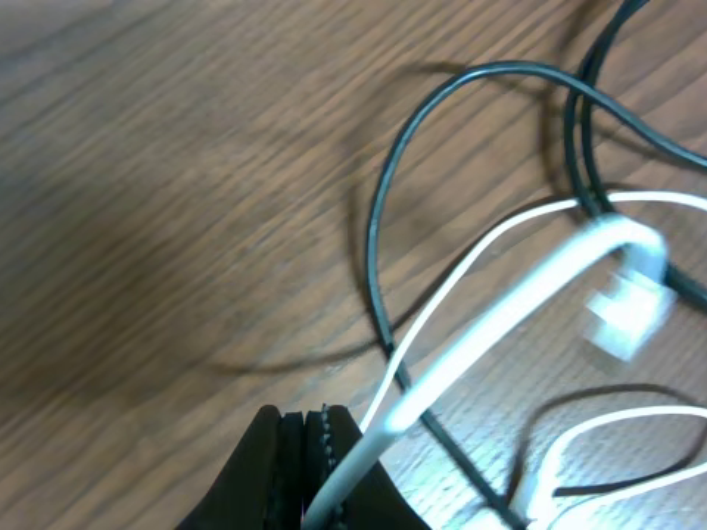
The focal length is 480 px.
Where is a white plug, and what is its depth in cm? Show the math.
Pixel: (632, 309)
Opposite edges: (597, 345), (652, 281)
Apparent span = sqrt((652 - 597)^2 + (345 - 281)^2) = 84 px
Real span: about 3.5 cm
Depth = focal length * real span / apparent span = 480 * 3.5 / 84 = 20.0 cm
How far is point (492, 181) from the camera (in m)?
0.196
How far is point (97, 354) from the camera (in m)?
0.178
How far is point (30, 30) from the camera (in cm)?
19.7
